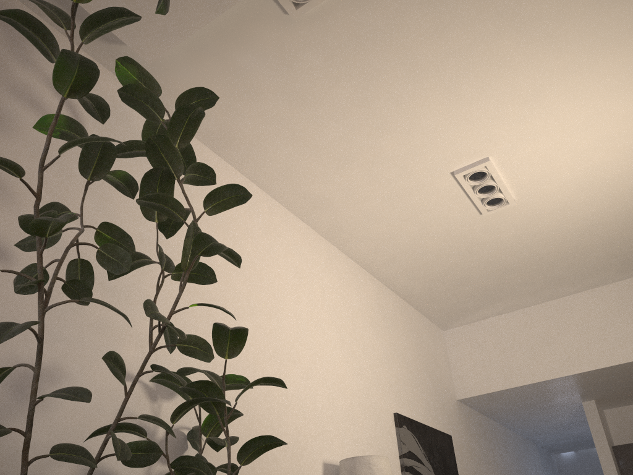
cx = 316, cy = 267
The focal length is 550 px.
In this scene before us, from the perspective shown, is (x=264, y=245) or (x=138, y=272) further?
(x=264, y=245)

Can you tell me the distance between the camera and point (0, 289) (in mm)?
2033

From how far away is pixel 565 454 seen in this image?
9361mm

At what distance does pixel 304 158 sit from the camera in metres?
3.65

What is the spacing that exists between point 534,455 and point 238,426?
6.80 metres

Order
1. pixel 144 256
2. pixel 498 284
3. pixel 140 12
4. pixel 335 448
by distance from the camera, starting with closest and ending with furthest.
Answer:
pixel 144 256
pixel 140 12
pixel 335 448
pixel 498 284

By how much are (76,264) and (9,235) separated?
1.85ft

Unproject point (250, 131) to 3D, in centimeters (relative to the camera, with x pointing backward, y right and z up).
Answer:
(-340, -41, 84)

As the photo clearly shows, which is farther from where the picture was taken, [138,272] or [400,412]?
[400,412]

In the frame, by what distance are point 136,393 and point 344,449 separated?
5.83 feet

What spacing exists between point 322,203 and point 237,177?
2.38 feet

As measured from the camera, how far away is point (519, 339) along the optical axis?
232 inches

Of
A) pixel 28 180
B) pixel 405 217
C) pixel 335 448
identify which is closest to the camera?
pixel 28 180

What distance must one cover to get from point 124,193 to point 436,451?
3.87 meters

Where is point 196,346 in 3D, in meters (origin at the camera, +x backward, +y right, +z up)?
(-1.92, -0.42, -0.27)

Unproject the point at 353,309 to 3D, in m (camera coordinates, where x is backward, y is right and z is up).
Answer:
(-4.55, 0.31, -0.35)

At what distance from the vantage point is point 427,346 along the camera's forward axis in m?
5.79

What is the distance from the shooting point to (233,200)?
2099 mm

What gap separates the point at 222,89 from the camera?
3099 mm

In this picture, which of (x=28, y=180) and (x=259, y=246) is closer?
(x=28, y=180)

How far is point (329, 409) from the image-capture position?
12.2ft

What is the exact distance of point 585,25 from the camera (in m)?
2.87

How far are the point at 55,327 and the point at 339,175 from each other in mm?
2219
